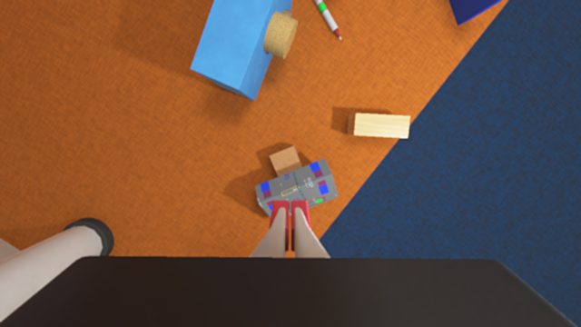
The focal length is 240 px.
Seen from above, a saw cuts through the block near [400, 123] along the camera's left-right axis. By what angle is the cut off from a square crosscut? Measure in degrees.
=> 89
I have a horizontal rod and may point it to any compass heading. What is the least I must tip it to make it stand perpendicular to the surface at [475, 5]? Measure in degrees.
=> 0
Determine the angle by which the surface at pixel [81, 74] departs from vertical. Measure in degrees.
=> 90
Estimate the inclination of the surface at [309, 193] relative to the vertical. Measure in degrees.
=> 47
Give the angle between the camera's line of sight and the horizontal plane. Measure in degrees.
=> 82
